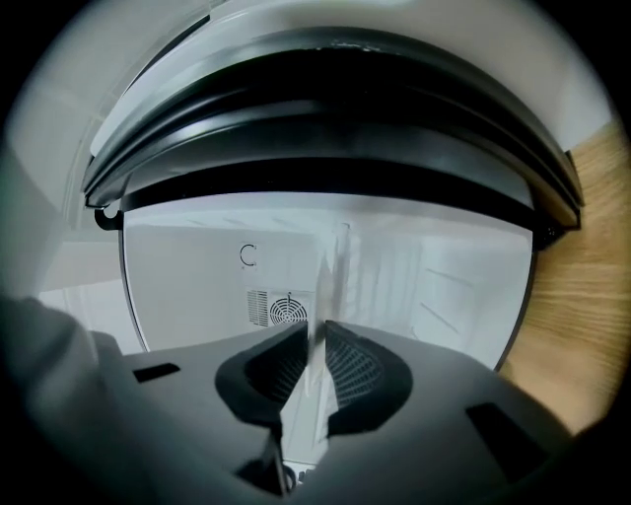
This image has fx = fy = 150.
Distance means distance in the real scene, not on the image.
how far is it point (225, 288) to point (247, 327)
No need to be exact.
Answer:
107 millimeters.
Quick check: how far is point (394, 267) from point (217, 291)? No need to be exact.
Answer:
379 millimeters.
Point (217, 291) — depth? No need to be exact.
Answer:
297 millimeters.
